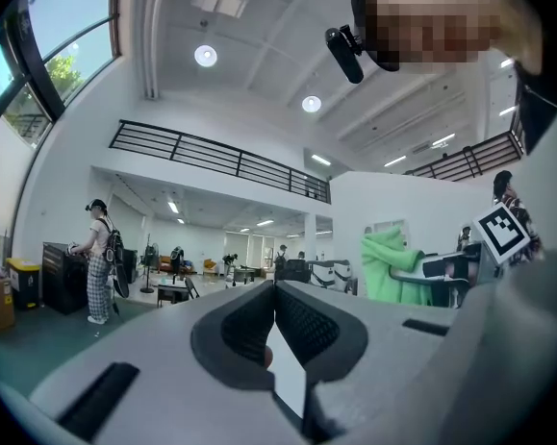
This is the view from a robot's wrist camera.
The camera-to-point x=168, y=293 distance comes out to 2.18 meters.
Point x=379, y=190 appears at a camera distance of 3.11 meters.
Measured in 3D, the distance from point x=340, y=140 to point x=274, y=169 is 4.08 meters.
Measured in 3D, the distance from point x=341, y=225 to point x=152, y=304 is 5.02 meters.
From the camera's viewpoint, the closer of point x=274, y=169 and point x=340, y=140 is point x=274, y=169.
